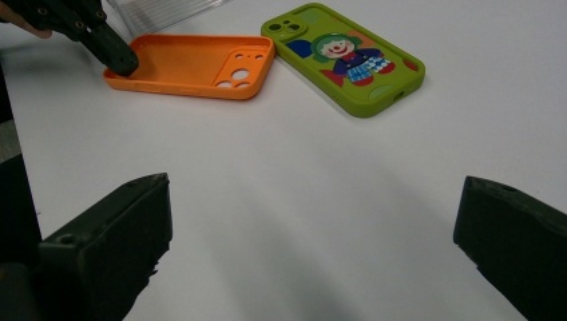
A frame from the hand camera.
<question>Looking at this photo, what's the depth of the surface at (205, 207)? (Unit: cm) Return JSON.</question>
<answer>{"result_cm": 19}</answer>
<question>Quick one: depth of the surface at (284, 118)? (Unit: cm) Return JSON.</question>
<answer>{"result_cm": 23}</answer>
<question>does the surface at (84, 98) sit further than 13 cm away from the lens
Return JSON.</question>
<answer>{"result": true}</answer>
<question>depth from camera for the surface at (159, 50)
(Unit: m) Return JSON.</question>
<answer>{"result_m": 0.30}</answer>
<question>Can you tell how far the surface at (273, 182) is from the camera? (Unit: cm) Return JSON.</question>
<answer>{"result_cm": 20}</answer>
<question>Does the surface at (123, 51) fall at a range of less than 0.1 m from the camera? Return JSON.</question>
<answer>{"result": false}</answer>
